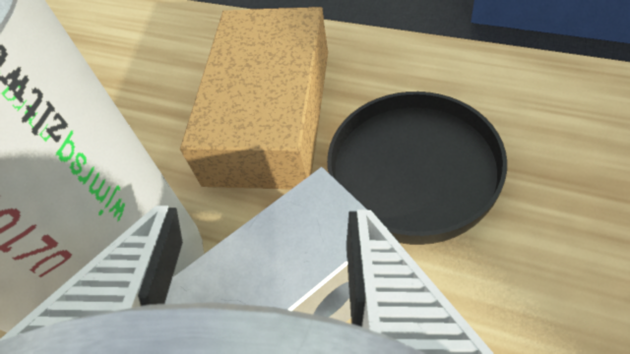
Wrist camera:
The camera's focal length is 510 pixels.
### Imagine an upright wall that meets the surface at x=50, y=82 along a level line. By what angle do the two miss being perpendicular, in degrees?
90

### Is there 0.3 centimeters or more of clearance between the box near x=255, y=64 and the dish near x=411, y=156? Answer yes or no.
yes

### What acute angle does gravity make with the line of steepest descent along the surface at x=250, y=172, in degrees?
0

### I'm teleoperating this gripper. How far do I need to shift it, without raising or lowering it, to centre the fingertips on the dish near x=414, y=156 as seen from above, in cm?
7.1

